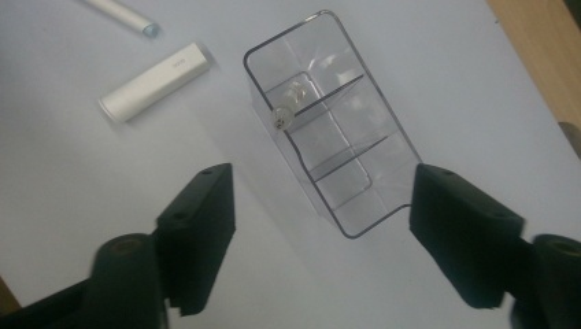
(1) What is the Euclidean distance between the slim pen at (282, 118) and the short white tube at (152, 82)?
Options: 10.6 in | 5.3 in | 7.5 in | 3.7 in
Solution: 5.3 in
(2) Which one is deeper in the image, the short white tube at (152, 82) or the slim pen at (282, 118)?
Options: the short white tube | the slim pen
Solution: the short white tube
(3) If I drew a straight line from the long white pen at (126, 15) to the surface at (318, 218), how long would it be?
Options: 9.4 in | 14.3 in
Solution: 9.4 in
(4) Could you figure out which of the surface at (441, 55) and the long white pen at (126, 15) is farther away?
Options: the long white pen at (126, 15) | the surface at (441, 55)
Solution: the surface at (441, 55)
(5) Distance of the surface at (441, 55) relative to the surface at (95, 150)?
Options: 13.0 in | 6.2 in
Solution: 13.0 in
